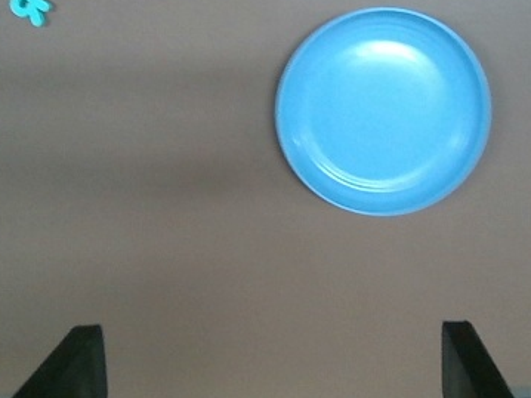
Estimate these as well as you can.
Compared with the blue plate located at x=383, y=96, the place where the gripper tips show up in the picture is lower.
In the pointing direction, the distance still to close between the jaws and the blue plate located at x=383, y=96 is 38.9 centimetres.
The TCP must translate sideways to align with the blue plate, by 8.3 centimetres to the right.
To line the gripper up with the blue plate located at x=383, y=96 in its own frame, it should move 8.3 centimetres to the right and 3.9 centimetres up.
